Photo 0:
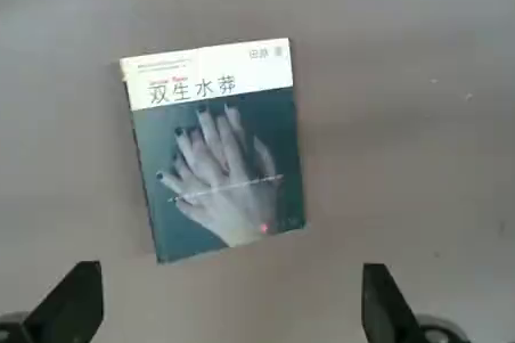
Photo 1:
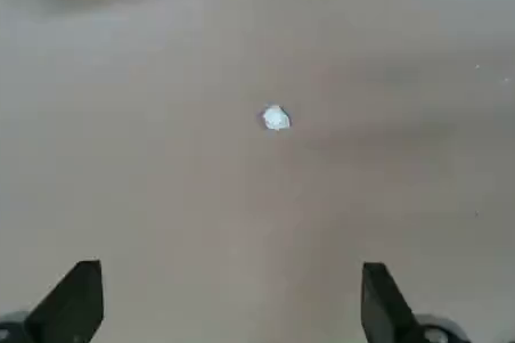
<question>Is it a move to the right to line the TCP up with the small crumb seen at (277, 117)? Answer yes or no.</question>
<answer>yes</answer>
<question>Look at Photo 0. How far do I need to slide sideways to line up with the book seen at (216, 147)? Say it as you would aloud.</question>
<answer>left four centimetres</answer>
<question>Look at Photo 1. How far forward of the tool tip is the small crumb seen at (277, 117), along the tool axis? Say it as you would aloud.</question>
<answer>forty-five centimetres</answer>
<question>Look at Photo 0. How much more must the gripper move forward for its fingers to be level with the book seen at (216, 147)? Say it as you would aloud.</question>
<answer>thirty centimetres</answer>
